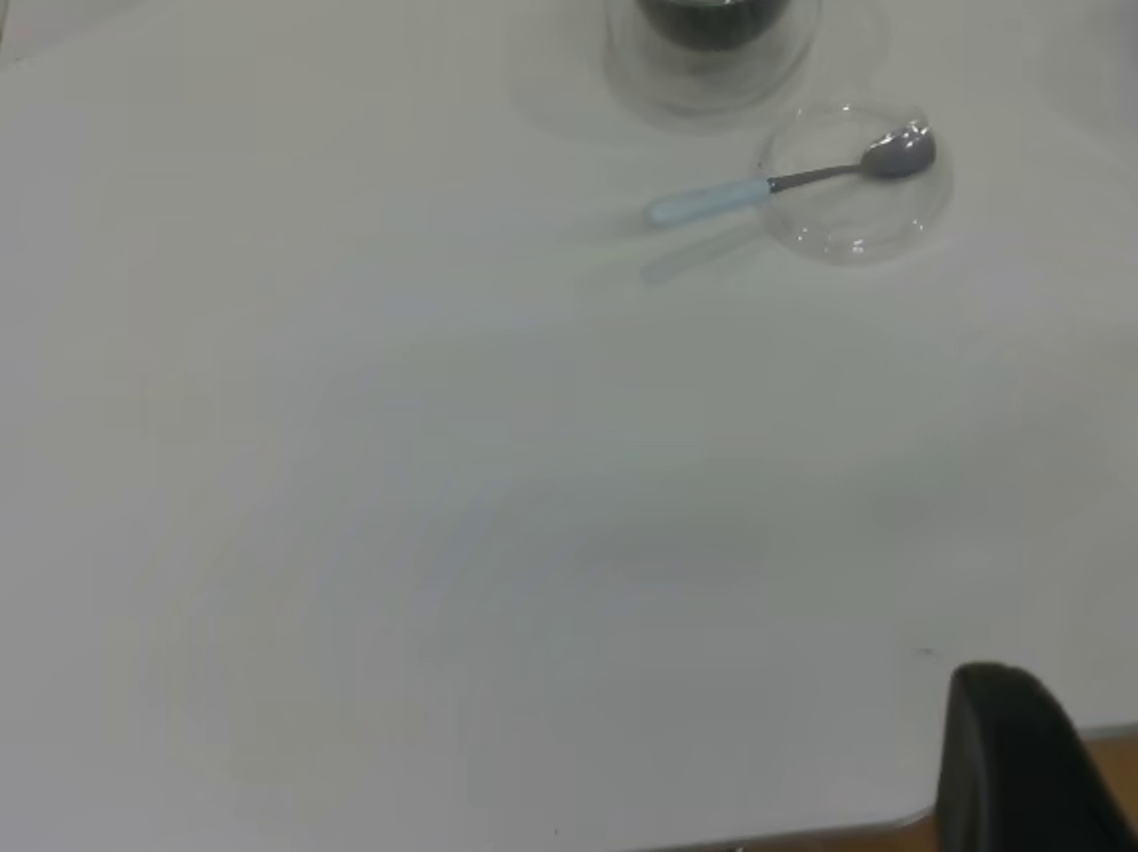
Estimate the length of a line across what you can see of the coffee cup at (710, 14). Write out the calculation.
Real size ≈ 5.9 cm
Edge pixels: (645, 14), (779, 14)
Size in the image = 779 - 645 = 134 px
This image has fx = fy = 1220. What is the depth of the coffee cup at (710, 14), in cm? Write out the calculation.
Depth = focal length * real size / size in the image = 1220 * 5.9 / 134 = 53.7 cm
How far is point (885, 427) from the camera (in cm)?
50.5
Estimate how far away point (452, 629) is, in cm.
48.4
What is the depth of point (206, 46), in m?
0.63
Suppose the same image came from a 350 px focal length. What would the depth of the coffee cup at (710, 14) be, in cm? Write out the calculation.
Depth = focal length * real size / size in the image = 350 * 5.9 / 134 = 15.4 cm
